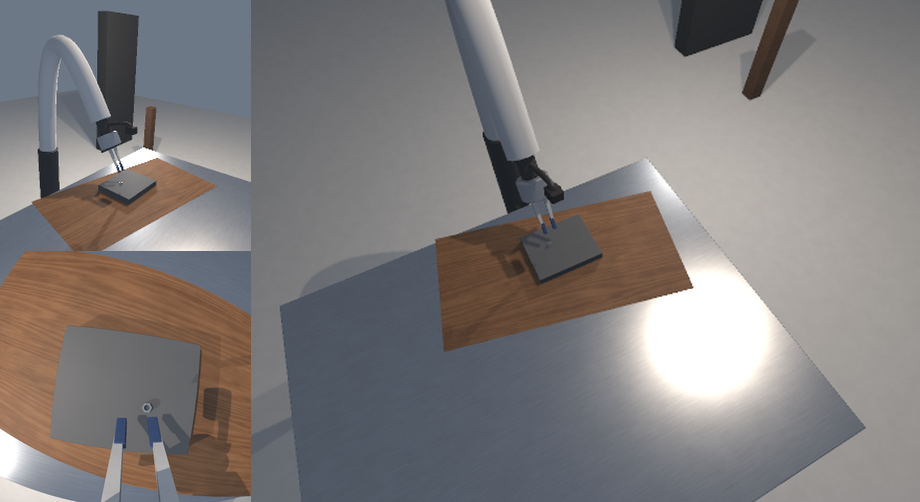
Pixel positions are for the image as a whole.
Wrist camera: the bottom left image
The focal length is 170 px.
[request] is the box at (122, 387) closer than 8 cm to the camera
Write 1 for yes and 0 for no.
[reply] 0
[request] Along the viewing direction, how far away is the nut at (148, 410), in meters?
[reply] 0.18 m
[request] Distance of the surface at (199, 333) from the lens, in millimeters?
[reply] 211 mm
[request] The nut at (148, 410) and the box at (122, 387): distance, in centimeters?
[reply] 4 cm
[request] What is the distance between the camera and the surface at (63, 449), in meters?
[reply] 0.20 m
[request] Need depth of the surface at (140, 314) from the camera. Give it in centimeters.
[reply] 21 cm
